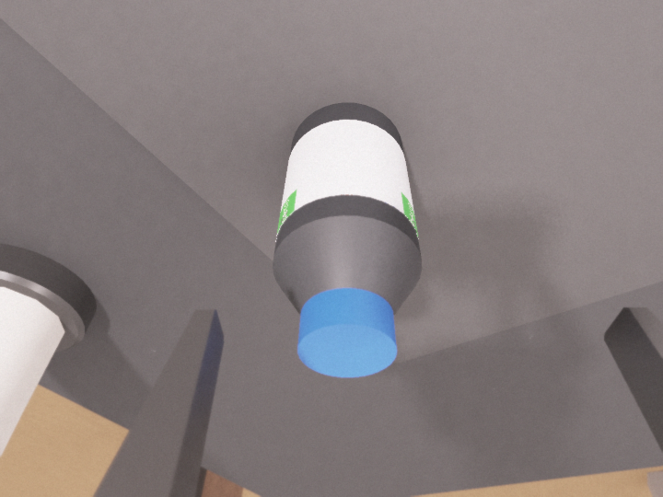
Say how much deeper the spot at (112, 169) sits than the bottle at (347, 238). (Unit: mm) Close to 85 millimetres.
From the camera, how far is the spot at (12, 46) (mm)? 179 millimetres from the camera.
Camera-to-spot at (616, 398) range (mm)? The spot at (616, 398) sits about 381 millimetres away.
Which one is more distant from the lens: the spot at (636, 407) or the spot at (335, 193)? The farther one is the spot at (636, 407).
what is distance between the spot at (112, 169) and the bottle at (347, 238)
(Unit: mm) It's about 148 millimetres.
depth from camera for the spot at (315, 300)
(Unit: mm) It's 133 millimetres away.
